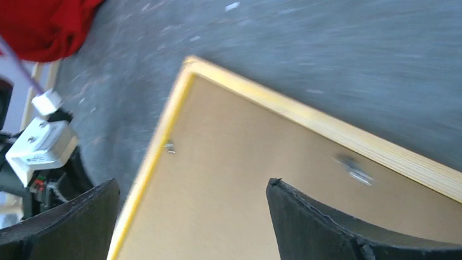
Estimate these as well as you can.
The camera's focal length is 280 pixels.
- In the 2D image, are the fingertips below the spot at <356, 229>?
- No.
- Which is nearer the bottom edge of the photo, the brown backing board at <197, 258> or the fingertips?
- The brown backing board at <197, 258> is closer to the bottom edge than the fingertips.
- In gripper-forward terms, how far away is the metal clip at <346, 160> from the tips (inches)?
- 1.8 inches.
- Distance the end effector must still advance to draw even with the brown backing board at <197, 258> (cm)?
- 1.7 centimeters along the approach axis.
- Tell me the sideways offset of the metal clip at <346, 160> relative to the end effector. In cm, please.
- My estimate is 11.5 centimeters to the right.
